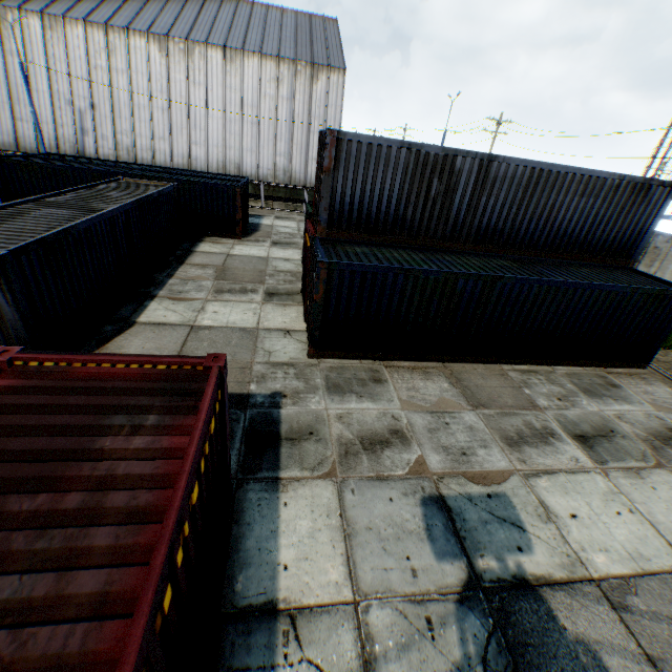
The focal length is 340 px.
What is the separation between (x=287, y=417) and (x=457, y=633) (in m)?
4.79

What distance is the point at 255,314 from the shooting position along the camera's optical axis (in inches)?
476

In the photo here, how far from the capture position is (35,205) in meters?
10.3

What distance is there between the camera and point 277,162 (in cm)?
3028

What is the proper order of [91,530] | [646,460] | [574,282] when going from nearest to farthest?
[91,530], [646,460], [574,282]

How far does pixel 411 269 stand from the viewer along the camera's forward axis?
9086 mm

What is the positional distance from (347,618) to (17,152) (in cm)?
3885

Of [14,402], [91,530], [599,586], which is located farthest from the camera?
[599,586]

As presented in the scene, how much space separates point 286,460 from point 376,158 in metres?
8.68

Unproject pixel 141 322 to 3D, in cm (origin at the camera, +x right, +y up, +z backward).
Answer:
(-616, 42, -1062)

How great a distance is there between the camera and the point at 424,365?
10.5m

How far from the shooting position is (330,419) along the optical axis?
794cm

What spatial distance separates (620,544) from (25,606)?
8.39 m

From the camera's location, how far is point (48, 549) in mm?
2352

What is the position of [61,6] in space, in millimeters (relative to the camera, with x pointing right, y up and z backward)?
(-21362, 25610, -26141)

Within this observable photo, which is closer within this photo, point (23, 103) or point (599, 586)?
point (599, 586)

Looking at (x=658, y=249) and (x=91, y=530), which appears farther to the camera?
(x=658, y=249)

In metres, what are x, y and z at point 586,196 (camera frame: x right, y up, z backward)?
(8.47, 4.71, -11.37)

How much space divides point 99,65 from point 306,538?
121 ft

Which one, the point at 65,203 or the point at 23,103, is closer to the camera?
the point at 65,203

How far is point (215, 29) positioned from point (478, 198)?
31965 mm

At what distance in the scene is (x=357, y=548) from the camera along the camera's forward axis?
5.45 meters

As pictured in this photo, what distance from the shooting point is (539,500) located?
6.70 meters
